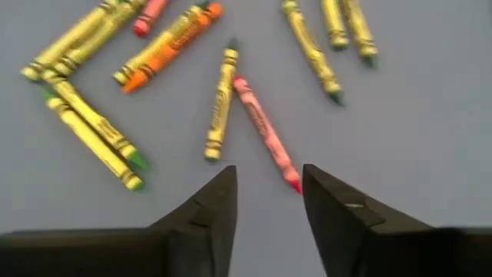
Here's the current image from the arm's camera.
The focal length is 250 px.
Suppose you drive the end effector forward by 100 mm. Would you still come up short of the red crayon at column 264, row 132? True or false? False
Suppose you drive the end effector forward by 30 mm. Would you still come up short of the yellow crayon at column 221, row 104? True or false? True
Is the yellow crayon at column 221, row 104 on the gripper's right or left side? left
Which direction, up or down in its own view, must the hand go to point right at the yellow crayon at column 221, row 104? up
